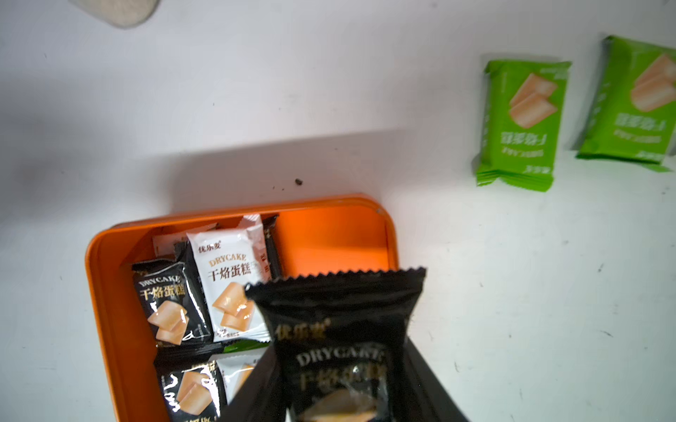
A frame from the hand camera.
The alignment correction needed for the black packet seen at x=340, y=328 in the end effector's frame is 0.0 centimeters to the right and 3.0 centimeters up.
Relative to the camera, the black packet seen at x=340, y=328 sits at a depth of 6.7 centimeters.
